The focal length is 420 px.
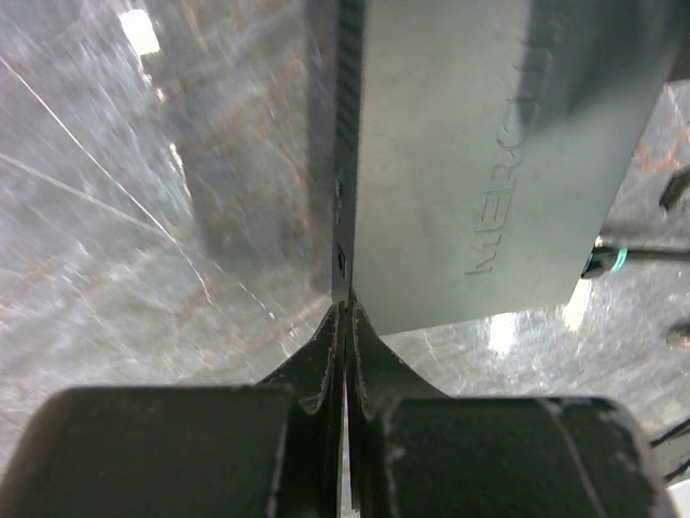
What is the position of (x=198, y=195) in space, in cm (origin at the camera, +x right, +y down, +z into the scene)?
(-5.0, -2.1, 13.8)

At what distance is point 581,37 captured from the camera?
11.5cm

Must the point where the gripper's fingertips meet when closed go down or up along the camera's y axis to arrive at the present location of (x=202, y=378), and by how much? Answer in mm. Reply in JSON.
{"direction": "down", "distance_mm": 33}

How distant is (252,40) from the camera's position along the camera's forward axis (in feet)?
0.383

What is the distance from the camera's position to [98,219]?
134mm

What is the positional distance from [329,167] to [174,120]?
50 millimetres

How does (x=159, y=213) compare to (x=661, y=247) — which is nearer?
(x=159, y=213)

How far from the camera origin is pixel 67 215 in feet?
0.427

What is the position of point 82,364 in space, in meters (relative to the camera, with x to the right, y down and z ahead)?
(-0.105, 0.041, 0.164)

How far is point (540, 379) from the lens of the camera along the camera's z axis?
26.4 centimetres

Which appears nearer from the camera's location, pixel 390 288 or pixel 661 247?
pixel 390 288

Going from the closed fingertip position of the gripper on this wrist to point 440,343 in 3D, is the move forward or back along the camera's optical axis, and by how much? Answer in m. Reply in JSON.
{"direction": "forward", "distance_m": 0.067}

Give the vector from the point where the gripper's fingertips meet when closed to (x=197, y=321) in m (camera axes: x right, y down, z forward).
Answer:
(-0.059, 0.005, 0.018)

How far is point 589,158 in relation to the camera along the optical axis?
14.0 centimetres

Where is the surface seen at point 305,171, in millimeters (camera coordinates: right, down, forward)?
(-15, -30, 143)

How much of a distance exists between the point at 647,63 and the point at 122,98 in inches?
6.04

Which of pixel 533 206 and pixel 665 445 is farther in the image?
pixel 665 445

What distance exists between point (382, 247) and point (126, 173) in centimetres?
8.2

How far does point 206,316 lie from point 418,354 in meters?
0.108

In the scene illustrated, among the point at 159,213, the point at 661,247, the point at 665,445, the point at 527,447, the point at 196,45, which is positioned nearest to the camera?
the point at 527,447

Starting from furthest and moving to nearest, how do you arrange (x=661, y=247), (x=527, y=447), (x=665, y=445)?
1. (x=665, y=445)
2. (x=661, y=247)
3. (x=527, y=447)

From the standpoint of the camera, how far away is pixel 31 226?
129 millimetres

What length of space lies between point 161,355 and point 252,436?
160mm

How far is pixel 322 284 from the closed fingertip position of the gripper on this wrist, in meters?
0.027

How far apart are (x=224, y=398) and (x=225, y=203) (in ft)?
0.384

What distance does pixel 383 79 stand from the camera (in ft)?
0.352

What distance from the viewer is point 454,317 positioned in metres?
0.169
